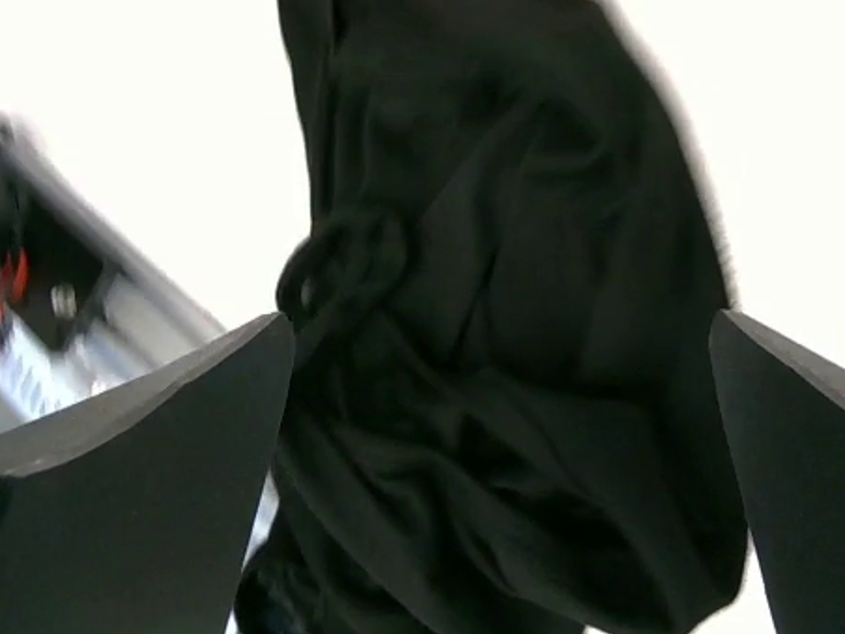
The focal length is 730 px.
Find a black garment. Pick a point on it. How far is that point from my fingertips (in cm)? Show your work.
Where the fingertips would meet: at (498, 335), depth ≈ 14.9 cm
Black garment: at (505, 477), depth ≈ 28.7 cm
Ahead = object depth - fingertip depth = 28.7 - 14.9 = 13.8 cm
Right of the fingertips ≈ 0.2 cm
Down from the fingertips ≈ 7.2 cm
Straight-line distance = √(ahead² + right² + down²) = √(13.8² + 0.2² + 7.2²) = 15.6 cm
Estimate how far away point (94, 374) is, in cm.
42.3
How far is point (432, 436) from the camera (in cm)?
29.6
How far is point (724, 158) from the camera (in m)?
0.305
